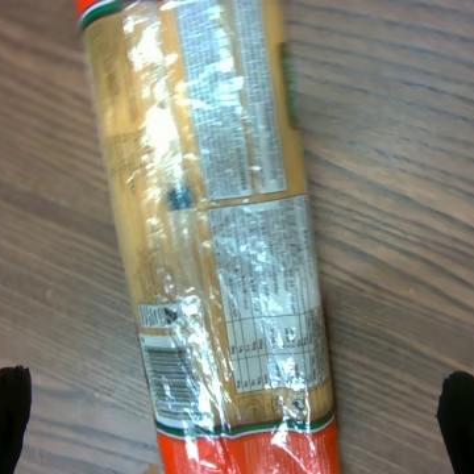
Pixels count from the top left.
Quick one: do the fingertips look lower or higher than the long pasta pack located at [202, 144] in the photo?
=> The fingertips are lower in the photo.
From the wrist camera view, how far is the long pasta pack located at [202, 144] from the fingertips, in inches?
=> I'd put it at 4.0 inches.
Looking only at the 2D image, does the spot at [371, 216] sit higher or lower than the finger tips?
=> The spot at [371, 216] is higher in the 2D image.
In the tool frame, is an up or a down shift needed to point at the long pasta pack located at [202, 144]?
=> It's up.
